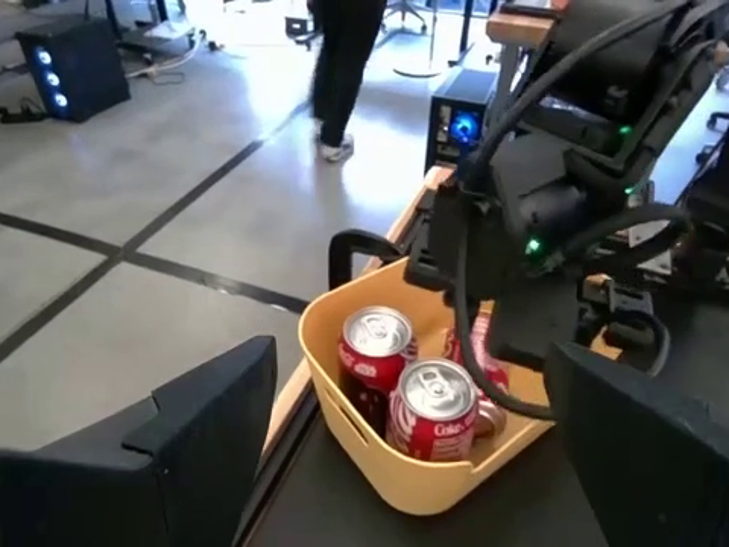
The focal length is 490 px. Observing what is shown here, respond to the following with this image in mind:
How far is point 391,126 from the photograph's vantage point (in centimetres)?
277.1

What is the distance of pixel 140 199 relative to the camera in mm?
2172

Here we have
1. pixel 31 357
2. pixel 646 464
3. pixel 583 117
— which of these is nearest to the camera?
pixel 646 464

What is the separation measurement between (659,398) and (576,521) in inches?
15.30

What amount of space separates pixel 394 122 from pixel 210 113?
1061 mm

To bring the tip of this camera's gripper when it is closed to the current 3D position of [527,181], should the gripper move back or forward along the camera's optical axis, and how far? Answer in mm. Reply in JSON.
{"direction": "forward", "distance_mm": 123}

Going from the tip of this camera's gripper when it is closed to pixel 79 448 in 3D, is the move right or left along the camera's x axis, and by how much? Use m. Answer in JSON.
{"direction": "left", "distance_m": 0.046}

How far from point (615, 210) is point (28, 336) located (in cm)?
179.9

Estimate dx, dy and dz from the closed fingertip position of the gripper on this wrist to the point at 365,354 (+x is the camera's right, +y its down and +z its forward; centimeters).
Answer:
(-1.0, 4.1, 26.0)

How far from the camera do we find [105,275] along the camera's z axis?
1797mm

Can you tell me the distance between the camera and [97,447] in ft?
0.198

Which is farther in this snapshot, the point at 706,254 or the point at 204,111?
the point at 204,111

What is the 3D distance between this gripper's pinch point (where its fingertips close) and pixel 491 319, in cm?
20.2

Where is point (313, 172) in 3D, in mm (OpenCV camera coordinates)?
(-246, -488, 2387)

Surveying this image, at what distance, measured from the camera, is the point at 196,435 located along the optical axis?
0.069 meters

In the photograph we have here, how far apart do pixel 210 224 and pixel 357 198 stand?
653 mm

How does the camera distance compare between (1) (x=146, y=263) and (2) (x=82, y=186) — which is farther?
(2) (x=82, y=186)

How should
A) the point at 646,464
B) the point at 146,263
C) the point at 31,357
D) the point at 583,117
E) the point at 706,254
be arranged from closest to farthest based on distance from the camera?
the point at 646,464
the point at 583,117
the point at 706,254
the point at 31,357
the point at 146,263

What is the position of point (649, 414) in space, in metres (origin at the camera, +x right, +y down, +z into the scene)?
(0.042, 0.021, 0.072)

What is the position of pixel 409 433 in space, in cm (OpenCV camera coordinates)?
(3.1, 11.0, 33.5)

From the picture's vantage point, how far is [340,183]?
232.4 cm

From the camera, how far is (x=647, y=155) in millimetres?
234

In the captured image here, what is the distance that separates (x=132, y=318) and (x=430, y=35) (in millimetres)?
3318

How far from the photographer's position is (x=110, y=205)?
7.006ft

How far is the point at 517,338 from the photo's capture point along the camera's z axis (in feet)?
0.952

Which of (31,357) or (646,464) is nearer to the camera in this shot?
(646,464)

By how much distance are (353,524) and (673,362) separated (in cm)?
38.6
